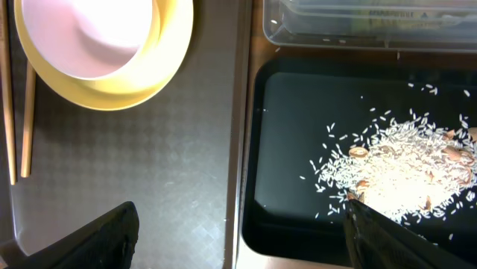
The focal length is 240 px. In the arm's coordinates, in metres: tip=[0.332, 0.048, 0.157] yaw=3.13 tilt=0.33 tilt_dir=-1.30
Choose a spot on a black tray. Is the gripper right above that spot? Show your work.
Black tray: at (310, 90)
Spot straight below the gripper: (251, 150)
Gap right in the picture ≈ 0.058 m
Gap up in the picture ≈ 0.062 m
Picture right, in the arm's axes = (cos(yaw), sin(yaw)) = (cos(3.13), sin(3.13)) = (-1.000, 0.012)
Picture up, in the arm's axes = (-sin(yaw), cos(yaw)) = (-0.012, -1.000)
Move = gap right × picture right + gap up × picture up = 0.058 × (-1.000, 0.012) + 0.062 × (-0.012, -1.000) = (-0.059, -0.061) m
Target = tip + move = (0.332, 0.048) + (-0.059, -0.061) = (0.273, -0.013) m
Distance to move = √((-0.059)² + (-0.061)²) = 0.085 m
Lined up (within 0.02 m)? 0.085 ≥ 0.02, so no
